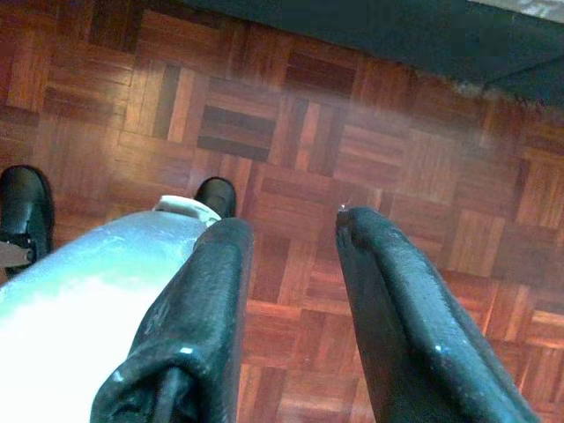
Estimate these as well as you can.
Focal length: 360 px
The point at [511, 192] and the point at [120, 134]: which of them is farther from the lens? The point at [511, 192] is deeper.
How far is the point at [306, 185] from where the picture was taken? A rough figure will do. It's 672 millimeters away.
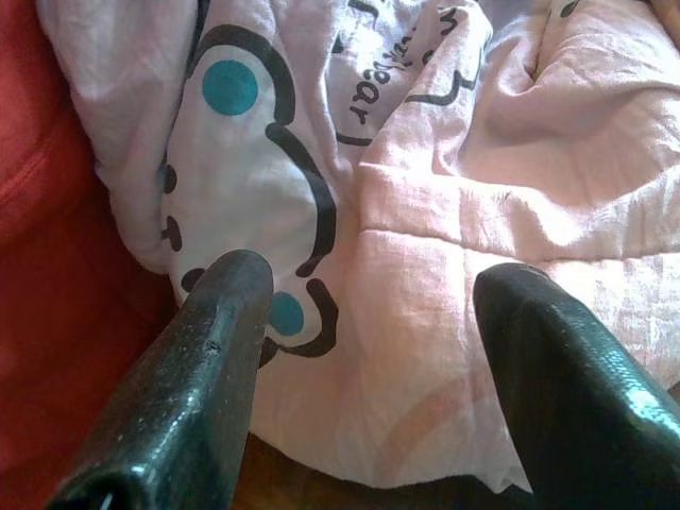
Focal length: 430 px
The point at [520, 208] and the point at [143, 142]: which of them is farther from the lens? The point at [143, 142] is deeper.
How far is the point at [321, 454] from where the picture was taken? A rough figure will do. It's 209 millimeters away.
